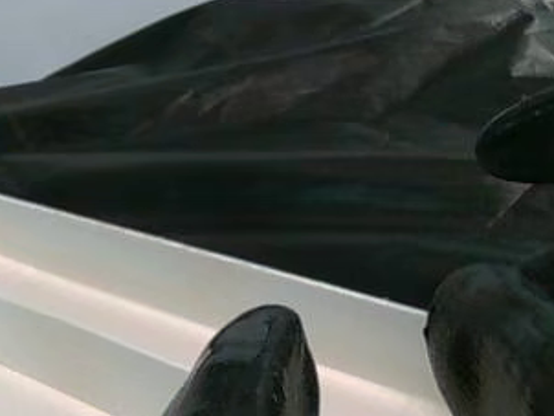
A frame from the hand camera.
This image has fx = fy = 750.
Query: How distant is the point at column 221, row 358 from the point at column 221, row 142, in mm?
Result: 326 mm
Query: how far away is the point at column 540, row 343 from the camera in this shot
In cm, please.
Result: 7 cm
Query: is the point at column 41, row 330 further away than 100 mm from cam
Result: Yes
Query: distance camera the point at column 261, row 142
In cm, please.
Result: 40 cm
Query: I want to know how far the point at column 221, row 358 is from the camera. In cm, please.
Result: 8 cm
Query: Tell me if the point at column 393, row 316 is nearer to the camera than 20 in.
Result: Yes
